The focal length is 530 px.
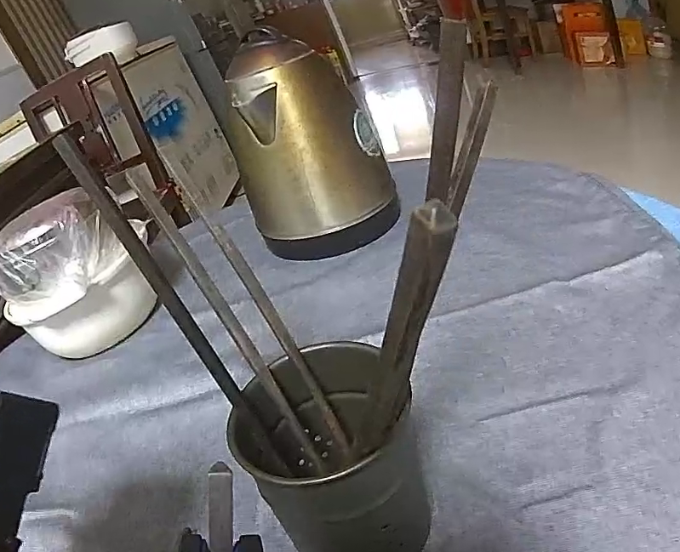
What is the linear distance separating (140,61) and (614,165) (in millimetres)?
1948

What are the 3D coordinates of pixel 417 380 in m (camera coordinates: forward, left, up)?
(0.349, -0.053, -0.068)

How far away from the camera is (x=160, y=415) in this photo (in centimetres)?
38.7

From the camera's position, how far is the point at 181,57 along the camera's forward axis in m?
2.390

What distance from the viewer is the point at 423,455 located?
296 millimetres

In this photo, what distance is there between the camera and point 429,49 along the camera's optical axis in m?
4.421

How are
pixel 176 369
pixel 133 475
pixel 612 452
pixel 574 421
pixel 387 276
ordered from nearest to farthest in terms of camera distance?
pixel 612 452 → pixel 574 421 → pixel 133 475 → pixel 176 369 → pixel 387 276

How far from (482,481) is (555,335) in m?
0.133

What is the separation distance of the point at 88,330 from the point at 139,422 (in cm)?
14.1

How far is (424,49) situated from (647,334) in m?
4.665

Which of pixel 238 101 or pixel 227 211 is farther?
pixel 227 211

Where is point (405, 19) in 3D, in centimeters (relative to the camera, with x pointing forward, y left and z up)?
(452.5, -73.3, 243.7)

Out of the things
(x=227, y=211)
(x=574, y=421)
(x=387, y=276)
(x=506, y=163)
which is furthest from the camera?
(x=227, y=211)

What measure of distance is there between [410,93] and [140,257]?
11.571 ft

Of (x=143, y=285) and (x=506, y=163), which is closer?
(x=143, y=285)

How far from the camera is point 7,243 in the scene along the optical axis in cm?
43.4

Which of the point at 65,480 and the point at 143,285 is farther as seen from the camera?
the point at 143,285

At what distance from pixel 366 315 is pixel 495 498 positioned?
201mm

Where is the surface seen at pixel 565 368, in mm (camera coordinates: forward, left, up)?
(324, -152, -52)

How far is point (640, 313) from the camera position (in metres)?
0.347

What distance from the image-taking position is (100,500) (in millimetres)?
322

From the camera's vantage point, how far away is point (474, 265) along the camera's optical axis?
44.8 cm

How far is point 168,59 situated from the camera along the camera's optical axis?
88.00 inches
